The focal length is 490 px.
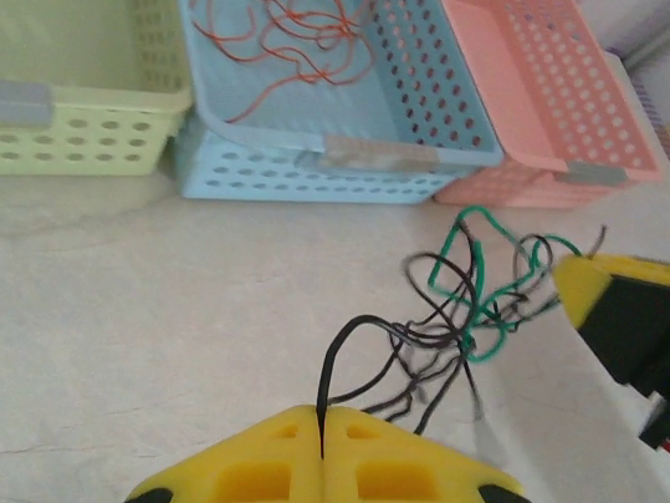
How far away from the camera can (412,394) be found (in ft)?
1.044

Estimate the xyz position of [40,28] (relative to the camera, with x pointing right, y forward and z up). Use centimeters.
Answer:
(-18.3, 29.3, 13.9)

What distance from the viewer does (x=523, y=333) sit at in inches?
15.39

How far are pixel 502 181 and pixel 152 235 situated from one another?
0.258 metres

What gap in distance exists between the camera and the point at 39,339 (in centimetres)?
23.0

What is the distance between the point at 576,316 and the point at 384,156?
13.3 centimetres

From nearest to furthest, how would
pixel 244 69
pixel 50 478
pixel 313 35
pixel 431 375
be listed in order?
pixel 50 478, pixel 431 375, pixel 244 69, pixel 313 35

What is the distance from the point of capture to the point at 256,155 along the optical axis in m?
0.259

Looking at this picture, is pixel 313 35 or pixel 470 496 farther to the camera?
pixel 313 35

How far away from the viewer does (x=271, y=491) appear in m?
0.073

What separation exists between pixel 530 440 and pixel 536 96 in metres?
0.363

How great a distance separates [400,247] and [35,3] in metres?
0.291

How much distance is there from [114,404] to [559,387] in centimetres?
32.2

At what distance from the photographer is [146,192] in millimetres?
287

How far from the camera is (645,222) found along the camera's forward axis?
1.833 ft

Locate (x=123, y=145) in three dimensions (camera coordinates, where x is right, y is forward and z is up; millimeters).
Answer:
(-111, 252, 56)

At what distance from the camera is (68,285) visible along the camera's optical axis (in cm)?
24.6

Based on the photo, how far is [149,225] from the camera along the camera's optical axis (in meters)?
0.280

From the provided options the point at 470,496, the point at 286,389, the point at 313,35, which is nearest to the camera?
the point at 470,496

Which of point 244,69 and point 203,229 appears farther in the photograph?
point 244,69

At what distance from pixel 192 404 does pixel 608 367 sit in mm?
215

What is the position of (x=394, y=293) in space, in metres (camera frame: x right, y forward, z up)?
(0.042, 0.345, -0.029)

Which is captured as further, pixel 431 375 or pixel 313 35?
pixel 313 35
